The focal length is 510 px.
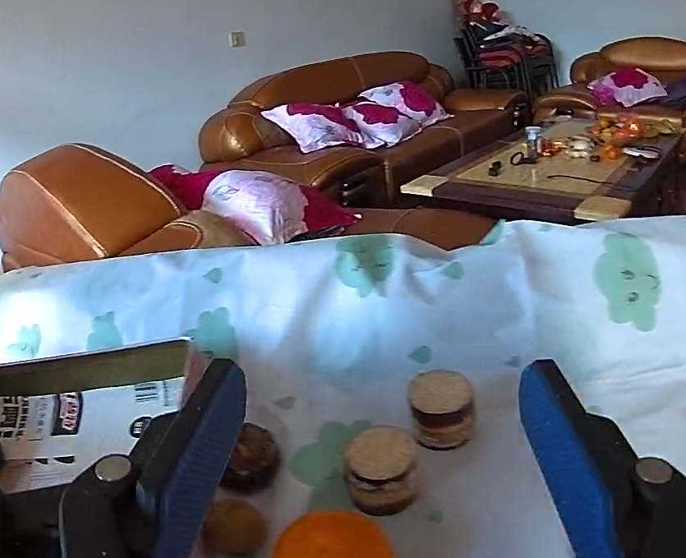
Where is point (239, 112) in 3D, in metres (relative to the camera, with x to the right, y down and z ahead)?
(-0.562, -0.873, 2.552)

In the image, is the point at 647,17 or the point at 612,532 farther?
the point at 647,17

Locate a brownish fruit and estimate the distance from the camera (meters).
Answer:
(233, 525), 0.206 meters

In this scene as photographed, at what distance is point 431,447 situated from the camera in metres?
0.254

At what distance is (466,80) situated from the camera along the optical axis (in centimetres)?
403.2

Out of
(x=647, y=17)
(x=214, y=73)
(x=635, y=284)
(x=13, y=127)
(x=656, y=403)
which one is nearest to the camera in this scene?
(x=656, y=403)

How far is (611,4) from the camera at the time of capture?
3.247 metres

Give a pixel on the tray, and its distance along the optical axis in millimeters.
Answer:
(85, 368), 308 millimeters

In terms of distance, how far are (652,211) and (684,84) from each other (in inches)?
75.43

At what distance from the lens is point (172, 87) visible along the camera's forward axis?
2.495 metres

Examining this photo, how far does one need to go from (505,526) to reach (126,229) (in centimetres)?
115.8

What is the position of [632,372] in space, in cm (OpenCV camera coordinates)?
(17.2, 6.0, 26.5)

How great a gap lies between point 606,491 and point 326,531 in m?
0.136

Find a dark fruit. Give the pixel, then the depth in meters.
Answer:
(250, 454), 0.245 meters

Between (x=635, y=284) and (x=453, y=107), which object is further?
(x=453, y=107)

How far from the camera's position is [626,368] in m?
0.268

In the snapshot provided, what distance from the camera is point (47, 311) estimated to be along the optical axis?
14.96 inches

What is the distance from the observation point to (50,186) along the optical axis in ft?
3.900

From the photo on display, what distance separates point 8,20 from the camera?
1763 millimetres

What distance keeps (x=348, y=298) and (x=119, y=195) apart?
3.567 feet
